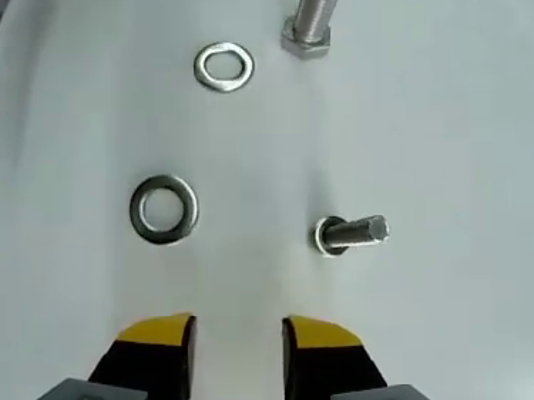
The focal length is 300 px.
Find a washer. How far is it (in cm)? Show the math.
Pixel: (224, 47)
Endpoints: (194, 66), (254, 66)
Apparent span = 254 − 194 = 60 px
Real span ≈ 3.5 cm
Depth = focal length × real span ÷ apparent span = 300 × 3.5 ÷ 60 = 17.5 cm
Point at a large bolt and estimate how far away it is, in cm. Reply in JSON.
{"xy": [306, 30], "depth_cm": 15.2}
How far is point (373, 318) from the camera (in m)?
0.139
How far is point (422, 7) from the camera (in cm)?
18.5
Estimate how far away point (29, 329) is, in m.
0.138
